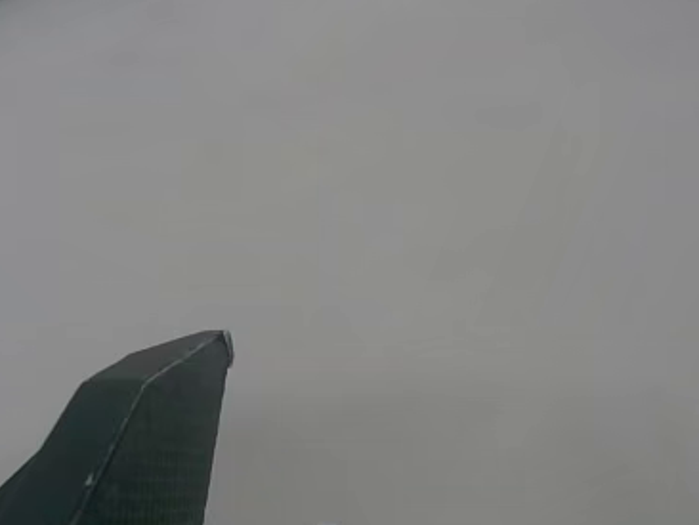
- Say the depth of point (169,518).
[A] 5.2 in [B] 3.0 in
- [B]
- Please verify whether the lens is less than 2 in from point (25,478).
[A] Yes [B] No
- [B]
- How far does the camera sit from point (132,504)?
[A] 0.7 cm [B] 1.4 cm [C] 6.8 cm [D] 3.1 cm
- [C]
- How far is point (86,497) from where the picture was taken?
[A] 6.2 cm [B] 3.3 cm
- [A]
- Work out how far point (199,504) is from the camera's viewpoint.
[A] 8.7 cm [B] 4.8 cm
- [A]
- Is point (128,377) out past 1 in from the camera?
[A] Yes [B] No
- [A]
